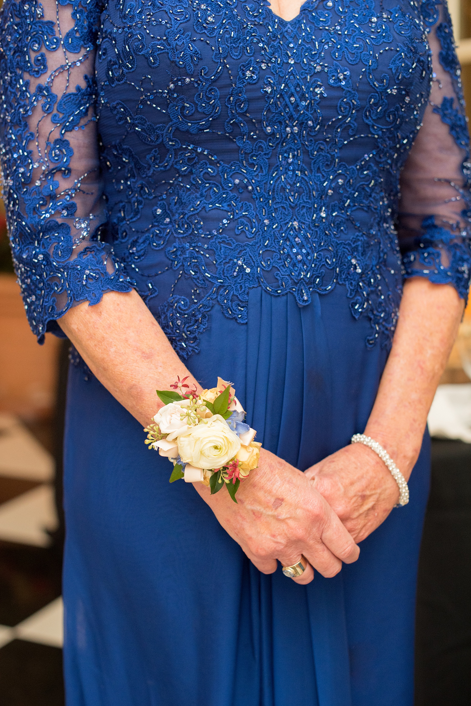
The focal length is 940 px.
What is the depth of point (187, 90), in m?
0.760
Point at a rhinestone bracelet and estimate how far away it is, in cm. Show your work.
Location: (388, 464)
Edge pixels: (363, 434), (408, 501)
Span in pixels = √((408 − 363)² + (501 − 434)²) = 81 px
Real span ≈ 7.0 cm
Depth = focal length × real span / span in pixels = 940 × 7.0 / 81 = 81.2 cm
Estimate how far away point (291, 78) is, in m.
0.769
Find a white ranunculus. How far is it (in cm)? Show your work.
Location: (209, 444)
Edge pixels: (178, 451), (237, 437)
Span in pixels = √((237 − 178)² + (451 − 437)²) = 61 px
Real span ≈ 4.4 cm
Depth = focal length × real span / span in pixels = 940 × 4.4 / 61 = 67.8 cm
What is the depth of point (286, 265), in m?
0.795
